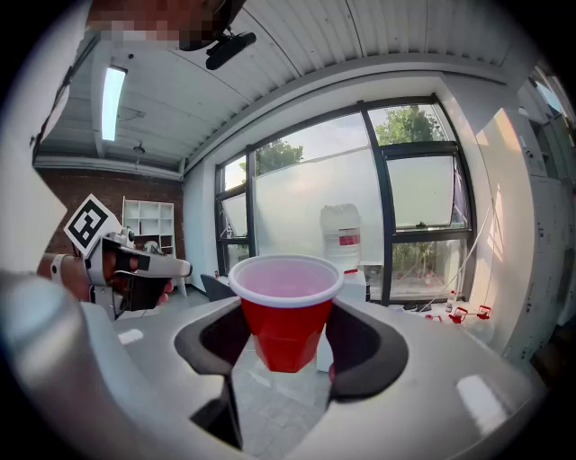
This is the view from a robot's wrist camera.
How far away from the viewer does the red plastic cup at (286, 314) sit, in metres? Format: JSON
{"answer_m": 0.060}
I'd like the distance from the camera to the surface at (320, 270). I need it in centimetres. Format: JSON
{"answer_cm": 9.4}
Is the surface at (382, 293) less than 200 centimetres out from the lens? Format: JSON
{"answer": true}
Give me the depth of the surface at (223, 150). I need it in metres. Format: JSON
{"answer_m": 1.970}
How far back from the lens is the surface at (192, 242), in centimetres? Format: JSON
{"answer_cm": 246.6}
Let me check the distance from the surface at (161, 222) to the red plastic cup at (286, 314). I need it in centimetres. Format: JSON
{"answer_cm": 331.3}
